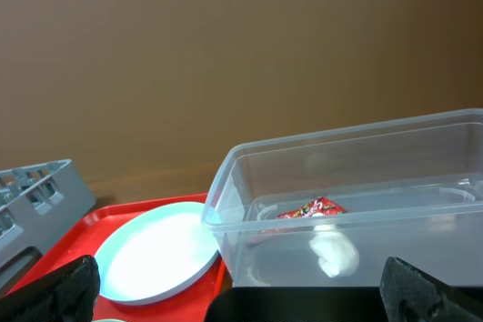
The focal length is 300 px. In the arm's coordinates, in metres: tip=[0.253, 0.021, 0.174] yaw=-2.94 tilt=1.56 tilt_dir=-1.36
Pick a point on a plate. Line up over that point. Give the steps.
Plate: at (158, 253)
Spot straight below the gripper: below the picture
Offset right in the picture ≈ -0.158 m
Offset up in the picture ≈ 0.237 m
Picture right, in the arm's axes = (cos(yaw), sin(yaw)) = (cos(-2.94), sin(-2.94)) = (-0.980, -0.200)
Picture up, in the arm's axes = (-sin(yaw), cos(yaw)) = (0.200, -0.980)
Move = offset right · picture right + offset up · picture up = -0.158 · (-0.980, -0.200) + 0.237 · (0.200, -0.980) = (0.202, -0.201) m
New position = tip + move = (0.253, 0.021) + (0.202, -0.201) = (0.455, -0.180) m
Length of the move = √(0.202² + (-0.201)²) = 0.285 m
Lined up before moving (within 0.02 m)? 0.285 ≥ 0.02, so no
